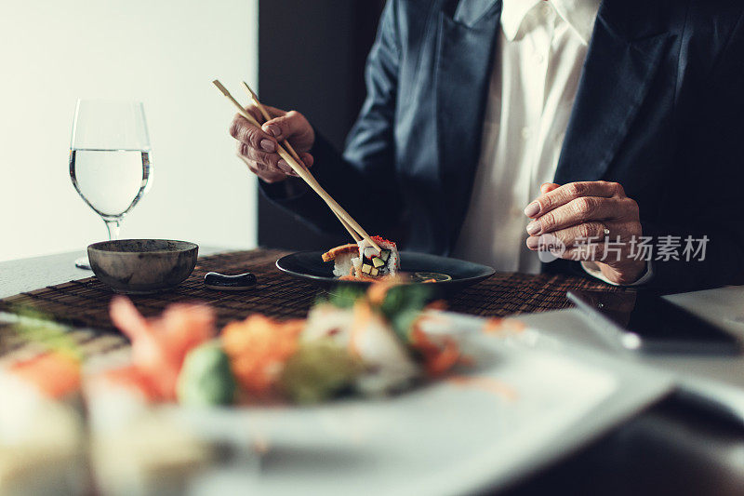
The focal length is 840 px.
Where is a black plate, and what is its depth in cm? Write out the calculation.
Location: (408, 262)
Edges: (276, 264), (494, 272)
Size in pixels = √((494 − 276)² + (272 − 264)²) = 218 px
Actual size ≈ 25.1 cm
Depth = focal length × actual size / size in pixels = 840 × 25.1 / 218 = 96.7 cm
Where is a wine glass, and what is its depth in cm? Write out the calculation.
Location: (109, 159)
Edges: (88, 267), (111, 100)
Size in pixels = √((111 − 88)² + (267 − 100)²) = 169 px
Actual size ≈ 18.4 cm
Depth = focal length × actual size / size in pixels = 840 × 18.4 / 169 = 91.5 cm
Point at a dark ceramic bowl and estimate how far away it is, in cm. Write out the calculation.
Location: (142, 263)
Edges: (90, 264), (195, 262)
Size in pixels = √((195 − 90)² + (264 − 262)²) = 105 px
Actual size ≈ 10.4 cm
Depth = focal length × actual size / size in pixels = 840 × 10.4 / 105 = 83.2 cm
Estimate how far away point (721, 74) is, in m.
1.15
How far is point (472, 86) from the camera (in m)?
1.29
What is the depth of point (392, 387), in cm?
60.2
